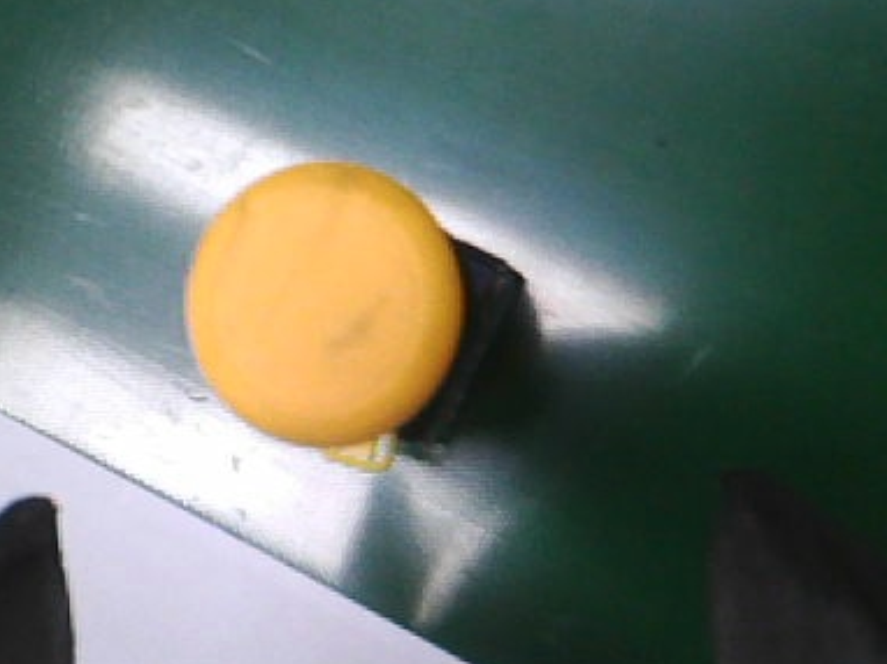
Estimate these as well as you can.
left/right + up/down from the tool axis to the yellow button at (326,305)
I need it in mm. Digits only. Positive means right and up. [-9, +12]
How much approach distance remains between the fingertips and the yellow button at (326,305), in mm? Digits only. 43
